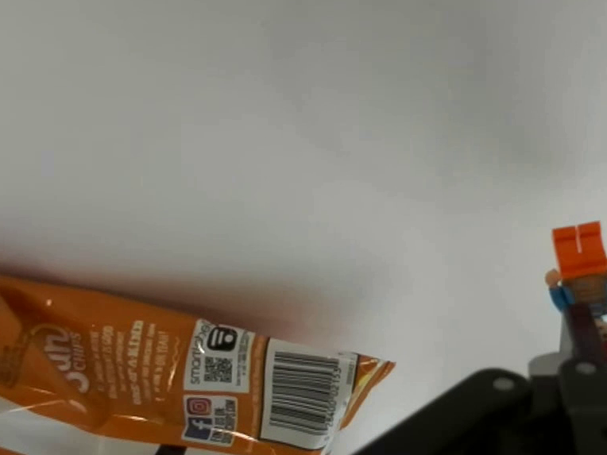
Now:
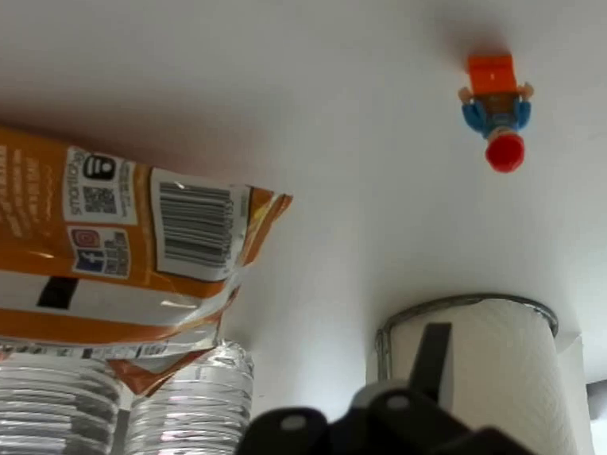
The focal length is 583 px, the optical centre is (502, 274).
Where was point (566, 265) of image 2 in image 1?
out of view
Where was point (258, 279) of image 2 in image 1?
[339, 440]
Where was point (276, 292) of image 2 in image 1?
hidden
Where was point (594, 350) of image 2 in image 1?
out of view
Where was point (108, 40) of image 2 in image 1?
[248, 226]
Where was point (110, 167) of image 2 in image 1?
[231, 338]
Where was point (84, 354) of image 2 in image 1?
out of view
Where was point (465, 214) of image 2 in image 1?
hidden
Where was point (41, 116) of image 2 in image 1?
[175, 291]
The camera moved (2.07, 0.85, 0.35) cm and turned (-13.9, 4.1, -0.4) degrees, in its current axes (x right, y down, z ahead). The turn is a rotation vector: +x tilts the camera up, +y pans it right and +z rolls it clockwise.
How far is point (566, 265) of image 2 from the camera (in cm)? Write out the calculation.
Same point in image 1: out of view, so can't triangulate
Estimated depth ≈ 33.3 cm
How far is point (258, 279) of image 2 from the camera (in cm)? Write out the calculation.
Same point in image 1: (339, 440)
Lens distortion: small
With the camera's turn undone = (339, 440) rotated by (13.9, -4.1, 0.4) degrees = (299, 295)
Parallax in x = 299 - 258 = 41 px
Pixels from centre = 299 - 502 = -203 px
Depth = (focal length * move right - pixels from centre * move ahead) / parallax = (583 * 2.07 - (-203) * 0.35) / 41 = (1206.81 - (-71.05)) / 41 = 1277.86 / 41 = 31.2 cm
